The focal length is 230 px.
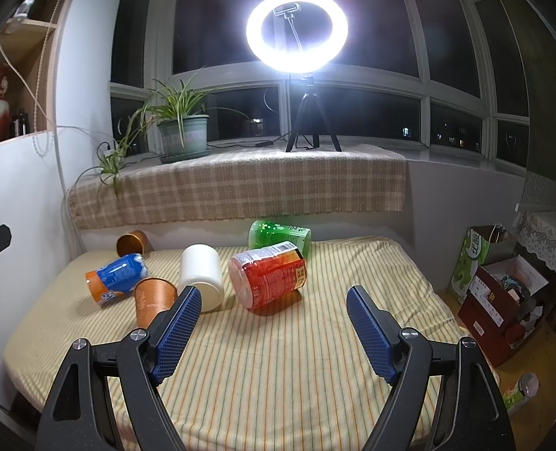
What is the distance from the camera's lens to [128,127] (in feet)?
1.331

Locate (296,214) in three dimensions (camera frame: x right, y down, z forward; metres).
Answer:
(0.040, -0.025, 0.489)

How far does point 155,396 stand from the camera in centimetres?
4.4

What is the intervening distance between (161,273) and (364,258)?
404mm

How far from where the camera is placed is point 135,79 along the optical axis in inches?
31.95

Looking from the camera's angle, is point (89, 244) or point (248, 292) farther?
point (89, 244)

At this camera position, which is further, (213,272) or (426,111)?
(426,111)

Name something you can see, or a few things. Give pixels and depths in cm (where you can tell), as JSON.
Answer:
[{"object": "green bag", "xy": [475, 248]}, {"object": "red cup", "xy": [269, 279], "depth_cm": 29.2}, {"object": "orange patterned cup", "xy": [154, 300], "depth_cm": 25.0}, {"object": "green cup", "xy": [278, 235]}, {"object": "copper cup", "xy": [131, 243], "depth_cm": 45.2}, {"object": "white cup", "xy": [201, 271], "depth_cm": 30.0}]

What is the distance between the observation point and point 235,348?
0.820 feet

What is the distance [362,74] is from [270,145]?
0.847 meters

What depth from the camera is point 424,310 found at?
0.274 m

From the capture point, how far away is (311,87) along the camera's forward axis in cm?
46.0

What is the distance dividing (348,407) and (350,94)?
132.4 centimetres

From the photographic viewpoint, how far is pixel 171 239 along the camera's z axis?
51.1 centimetres

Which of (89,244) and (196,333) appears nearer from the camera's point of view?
(196,333)

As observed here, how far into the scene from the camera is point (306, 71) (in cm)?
44.4

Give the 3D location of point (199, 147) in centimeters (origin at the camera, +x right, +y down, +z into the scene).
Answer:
(-20.7, -20.9, 54.9)

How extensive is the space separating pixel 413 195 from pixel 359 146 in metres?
0.200
